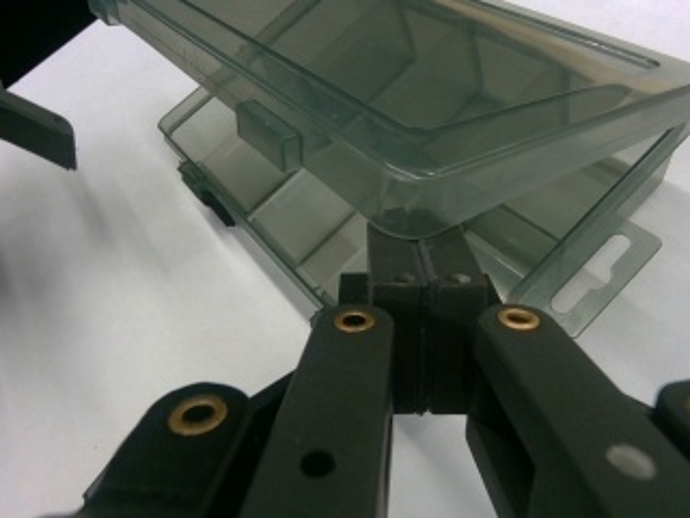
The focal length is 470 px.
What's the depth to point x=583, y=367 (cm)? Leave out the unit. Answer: 6.1
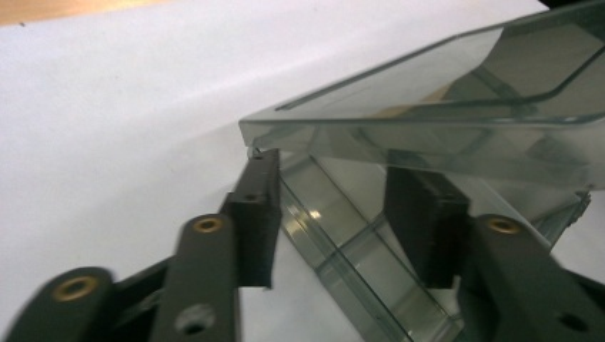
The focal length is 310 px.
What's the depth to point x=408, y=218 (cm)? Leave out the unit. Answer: 9.2
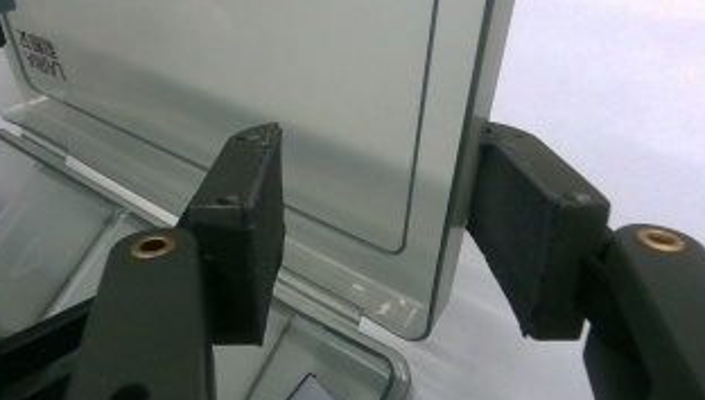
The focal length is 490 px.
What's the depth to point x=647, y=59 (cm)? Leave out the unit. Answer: 17.5
